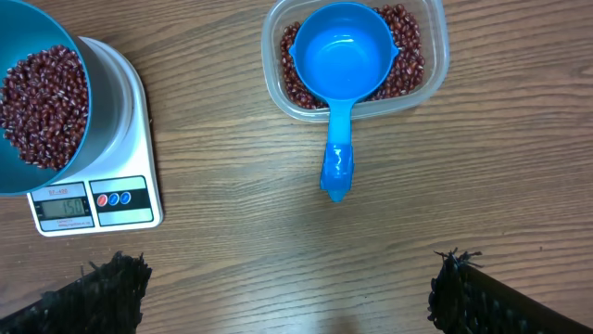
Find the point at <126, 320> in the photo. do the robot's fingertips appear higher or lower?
higher
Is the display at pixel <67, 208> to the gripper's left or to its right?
left
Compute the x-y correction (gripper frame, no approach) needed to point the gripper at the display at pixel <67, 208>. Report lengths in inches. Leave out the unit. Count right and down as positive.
(-10.4, +4.6)
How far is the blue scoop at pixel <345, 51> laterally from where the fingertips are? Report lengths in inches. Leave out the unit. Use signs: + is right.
+1.9
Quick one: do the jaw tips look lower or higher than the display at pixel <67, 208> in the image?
lower
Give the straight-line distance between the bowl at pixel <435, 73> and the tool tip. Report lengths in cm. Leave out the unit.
23.8
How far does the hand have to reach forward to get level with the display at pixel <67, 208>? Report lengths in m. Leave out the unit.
0.221
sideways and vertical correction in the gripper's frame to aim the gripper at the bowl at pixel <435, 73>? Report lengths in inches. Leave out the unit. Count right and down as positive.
(+4.8, -1.4)
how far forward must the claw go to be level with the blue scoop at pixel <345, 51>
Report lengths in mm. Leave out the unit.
248
